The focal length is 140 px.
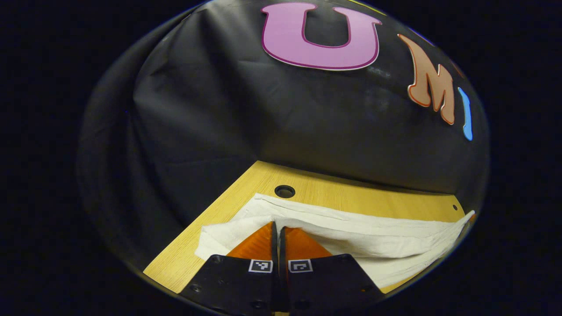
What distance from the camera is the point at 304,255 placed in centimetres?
7.5

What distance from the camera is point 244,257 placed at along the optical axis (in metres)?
0.070

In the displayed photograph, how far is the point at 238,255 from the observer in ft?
0.238
